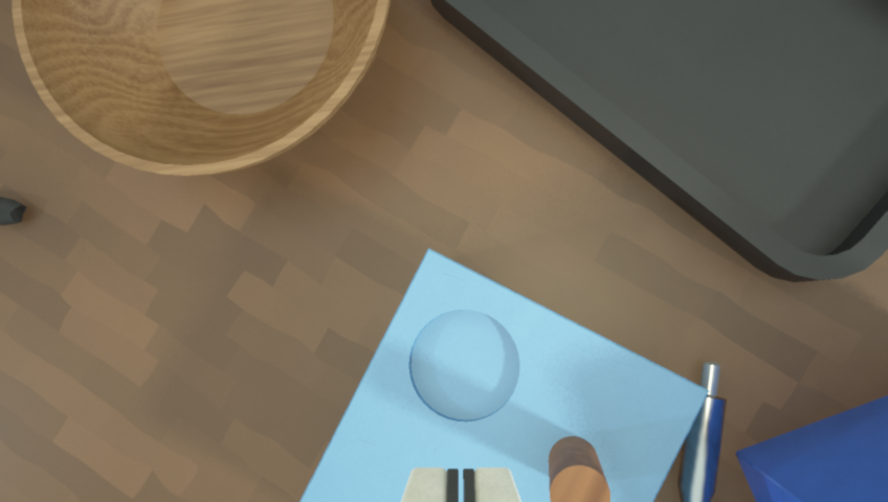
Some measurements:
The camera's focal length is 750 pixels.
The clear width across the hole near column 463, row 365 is 0.031 m.
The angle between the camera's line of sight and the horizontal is 81 deg.
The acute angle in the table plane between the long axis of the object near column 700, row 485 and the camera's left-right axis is 82 deg.
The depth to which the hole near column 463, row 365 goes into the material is 0.004 m.
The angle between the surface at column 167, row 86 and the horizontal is 43 deg.
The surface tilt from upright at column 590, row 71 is 90 deg.
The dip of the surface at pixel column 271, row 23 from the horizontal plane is 0 deg.
